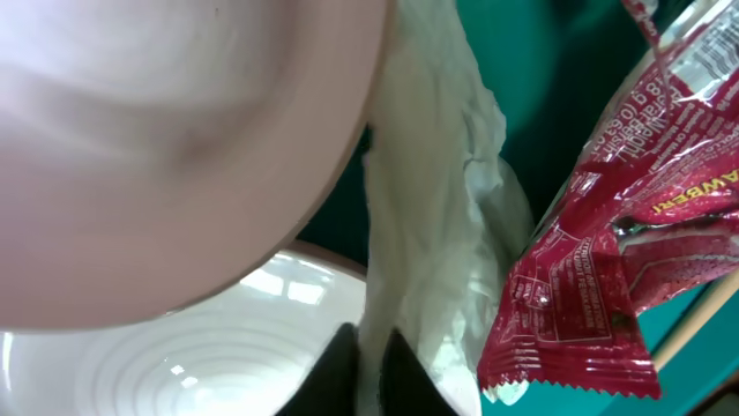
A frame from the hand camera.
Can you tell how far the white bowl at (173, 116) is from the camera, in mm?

93 millimetres

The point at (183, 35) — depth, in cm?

8.6 centimetres

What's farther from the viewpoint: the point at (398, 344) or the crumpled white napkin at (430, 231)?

The crumpled white napkin at (430, 231)

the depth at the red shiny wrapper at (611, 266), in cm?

10.9 centimetres

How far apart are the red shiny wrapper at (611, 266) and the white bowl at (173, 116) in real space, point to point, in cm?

12.7 centimetres

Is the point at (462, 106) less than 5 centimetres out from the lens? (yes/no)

No

